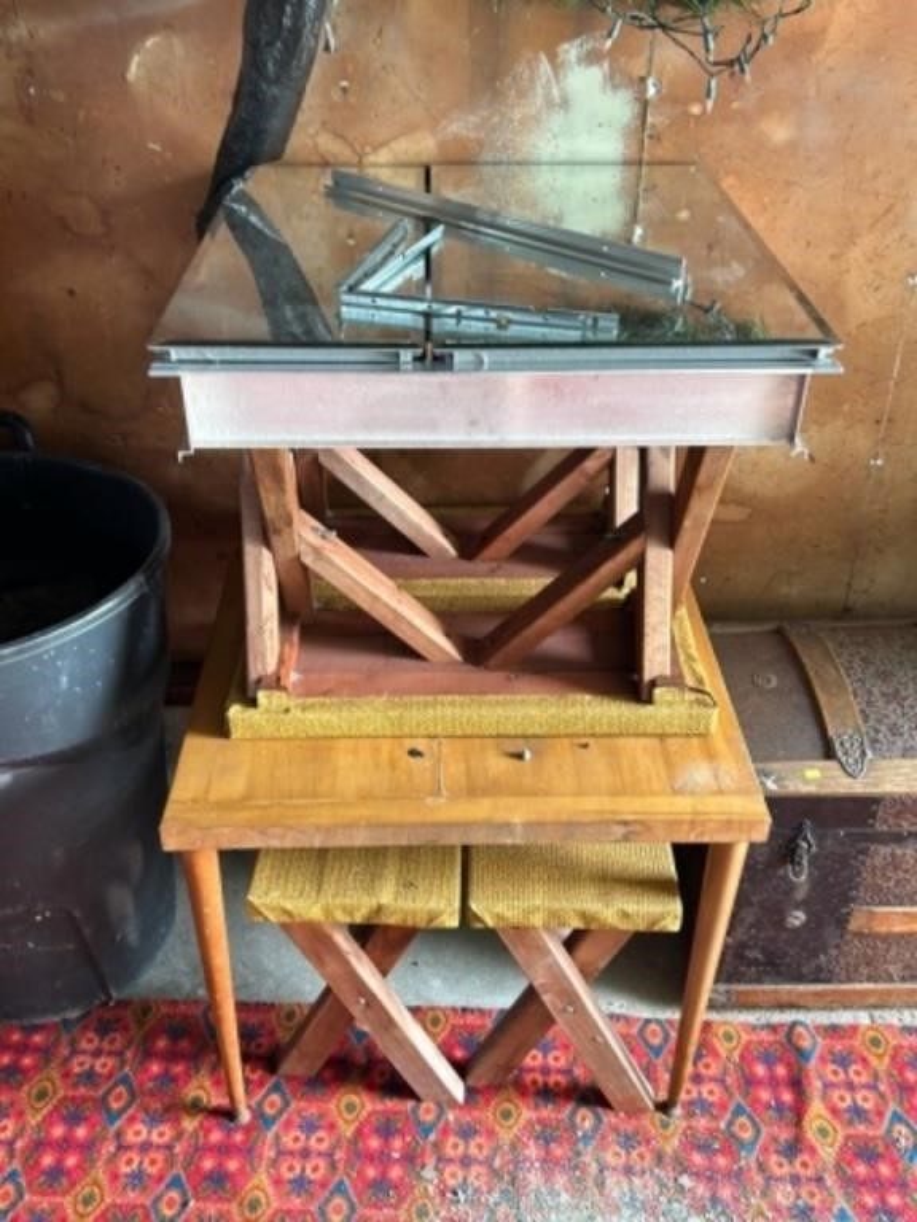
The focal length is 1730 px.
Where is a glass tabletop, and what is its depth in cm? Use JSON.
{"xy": [486, 274], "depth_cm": 198.7}
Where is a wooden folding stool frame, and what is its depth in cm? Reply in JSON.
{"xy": [319, 551], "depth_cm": 205.7}
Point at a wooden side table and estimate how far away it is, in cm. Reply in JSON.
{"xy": [452, 809], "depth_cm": 201.5}
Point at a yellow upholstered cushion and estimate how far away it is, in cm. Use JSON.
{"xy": [573, 887], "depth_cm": 215.4}
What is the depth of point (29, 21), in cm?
231.3
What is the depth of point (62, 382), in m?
2.626
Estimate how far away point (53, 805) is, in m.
2.297
